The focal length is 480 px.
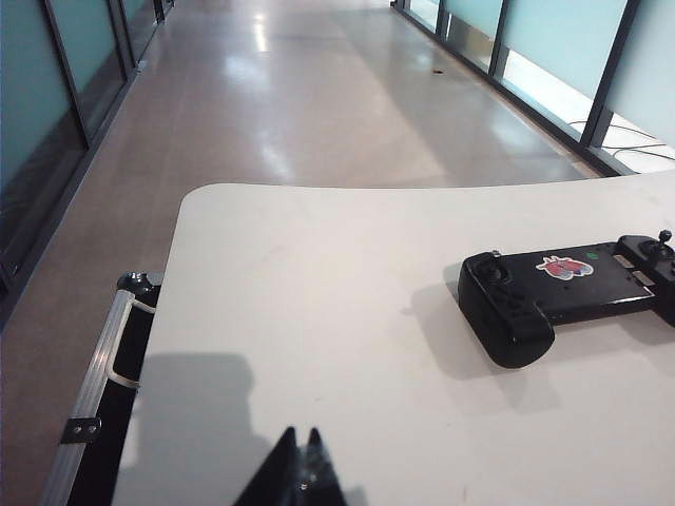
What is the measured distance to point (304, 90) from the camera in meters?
3.090

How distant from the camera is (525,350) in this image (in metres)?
0.365

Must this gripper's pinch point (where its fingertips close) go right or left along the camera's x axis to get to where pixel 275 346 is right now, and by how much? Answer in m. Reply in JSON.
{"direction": "left", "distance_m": 0.048}

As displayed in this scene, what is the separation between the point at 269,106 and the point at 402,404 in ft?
8.882

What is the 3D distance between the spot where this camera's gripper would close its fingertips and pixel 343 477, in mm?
236

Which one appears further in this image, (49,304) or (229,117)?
(229,117)

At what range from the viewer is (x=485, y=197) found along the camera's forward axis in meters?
0.599

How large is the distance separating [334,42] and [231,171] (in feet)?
7.775

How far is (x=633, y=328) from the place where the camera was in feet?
1.394

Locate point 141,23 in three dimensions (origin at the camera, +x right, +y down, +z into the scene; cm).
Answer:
(-151.5, -171.0, 356.4)

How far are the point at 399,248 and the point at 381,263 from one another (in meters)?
0.033

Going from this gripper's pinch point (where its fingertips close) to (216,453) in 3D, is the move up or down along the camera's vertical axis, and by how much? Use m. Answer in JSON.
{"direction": "down", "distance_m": 0.093}

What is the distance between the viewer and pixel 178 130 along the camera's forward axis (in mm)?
2511

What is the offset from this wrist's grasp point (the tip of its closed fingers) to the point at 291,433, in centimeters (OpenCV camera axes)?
(-2.7, 8.0, 22.0)

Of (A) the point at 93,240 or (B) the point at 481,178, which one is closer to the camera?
(A) the point at 93,240

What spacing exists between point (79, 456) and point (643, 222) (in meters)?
0.661

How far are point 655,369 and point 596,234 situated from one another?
19.6 centimetres

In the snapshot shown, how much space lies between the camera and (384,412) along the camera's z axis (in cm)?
34.5

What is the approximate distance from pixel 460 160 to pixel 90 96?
1830mm

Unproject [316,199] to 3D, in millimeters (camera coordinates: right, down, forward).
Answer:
(-36, -66, 575)

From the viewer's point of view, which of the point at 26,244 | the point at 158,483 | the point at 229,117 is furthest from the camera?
the point at 229,117

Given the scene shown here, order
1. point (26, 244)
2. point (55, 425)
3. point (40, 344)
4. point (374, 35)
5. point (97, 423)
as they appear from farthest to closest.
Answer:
point (374, 35)
point (26, 244)
point (40, 344)
point (55, 425)
point (97, 423)

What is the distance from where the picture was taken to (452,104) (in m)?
2.974

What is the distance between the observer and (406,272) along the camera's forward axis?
18.63 inches

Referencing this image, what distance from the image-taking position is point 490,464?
0.318 m

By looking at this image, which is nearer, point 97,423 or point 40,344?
point 97,423

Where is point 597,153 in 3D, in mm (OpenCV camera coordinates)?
(1218, -491, 2337)
